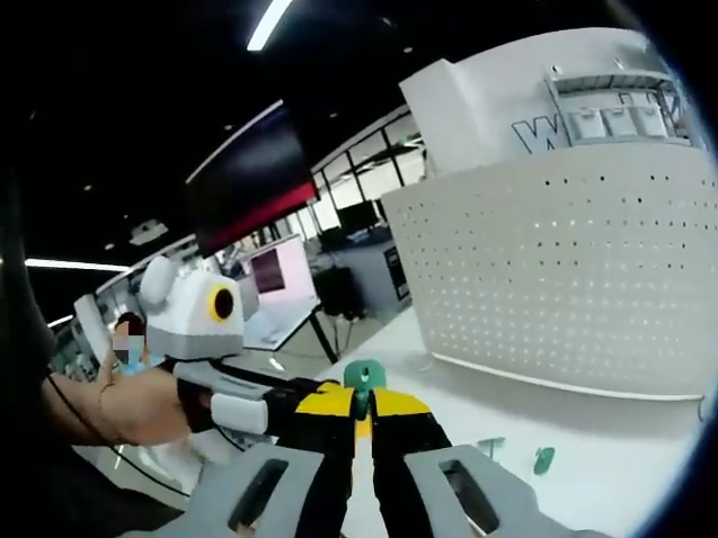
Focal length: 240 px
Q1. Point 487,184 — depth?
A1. 27.1 cm

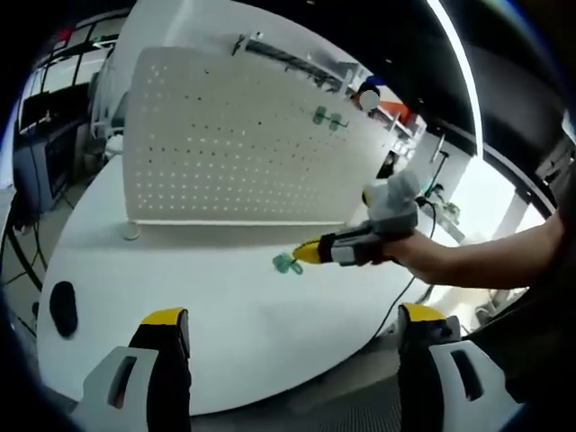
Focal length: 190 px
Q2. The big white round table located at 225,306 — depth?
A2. 28.8 cm

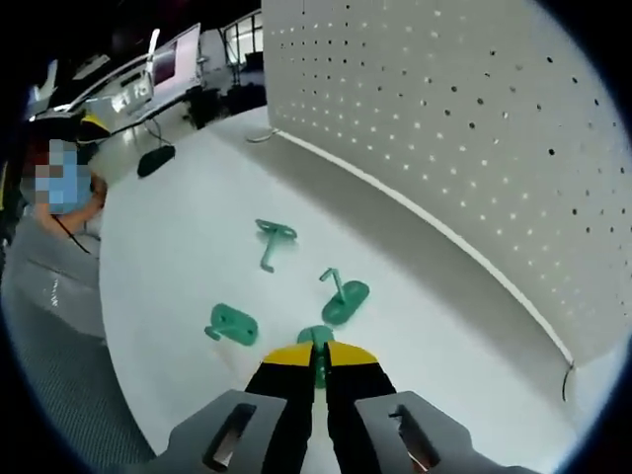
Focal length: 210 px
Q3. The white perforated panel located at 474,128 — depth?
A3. 12.4 cm

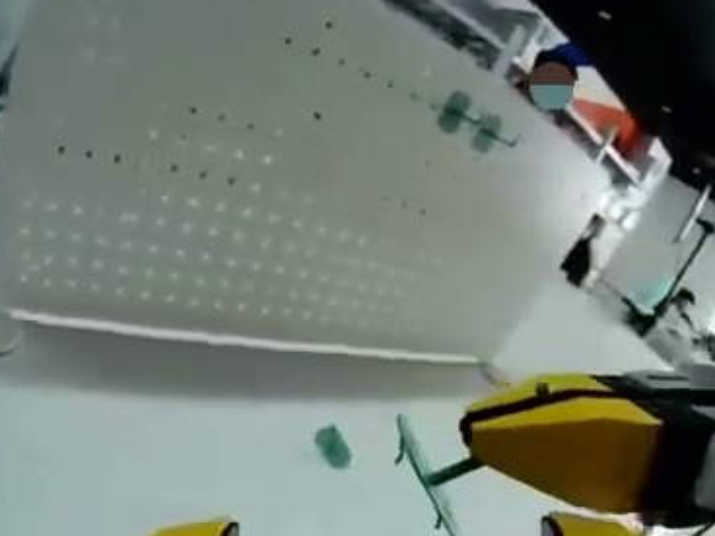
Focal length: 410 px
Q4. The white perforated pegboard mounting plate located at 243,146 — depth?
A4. 33.4 cm

